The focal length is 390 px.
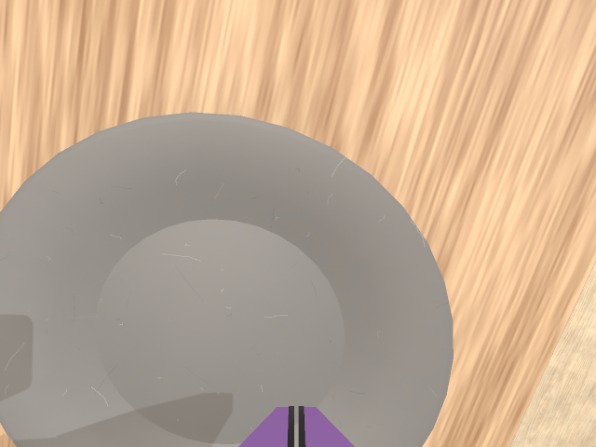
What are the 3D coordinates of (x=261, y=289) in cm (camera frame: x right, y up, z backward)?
(-1.6, -2.9, -17.6)

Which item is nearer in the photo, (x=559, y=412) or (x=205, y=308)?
(x=205, y=308)

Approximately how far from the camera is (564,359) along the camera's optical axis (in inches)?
46.94

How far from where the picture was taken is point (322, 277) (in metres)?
0.17

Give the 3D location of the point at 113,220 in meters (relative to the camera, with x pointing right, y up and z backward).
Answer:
(-0.077, 0.001, -0.164)

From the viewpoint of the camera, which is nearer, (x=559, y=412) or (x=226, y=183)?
(x=226, y=183)

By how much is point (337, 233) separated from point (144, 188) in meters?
0.08

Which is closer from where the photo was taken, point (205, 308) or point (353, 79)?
point (353, 79)

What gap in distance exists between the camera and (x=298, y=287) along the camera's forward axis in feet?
0.58

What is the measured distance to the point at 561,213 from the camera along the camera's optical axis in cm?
17.1

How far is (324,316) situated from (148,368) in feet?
0.29

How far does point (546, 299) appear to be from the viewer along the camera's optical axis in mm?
180

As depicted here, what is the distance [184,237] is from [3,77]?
0.10 metres

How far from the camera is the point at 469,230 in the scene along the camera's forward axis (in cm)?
17.3

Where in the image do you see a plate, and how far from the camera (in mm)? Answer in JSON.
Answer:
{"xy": [214, 292], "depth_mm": 177}

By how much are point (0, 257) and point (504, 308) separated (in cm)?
21.8

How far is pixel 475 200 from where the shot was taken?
170mm

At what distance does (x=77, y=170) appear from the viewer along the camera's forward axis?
0.15m
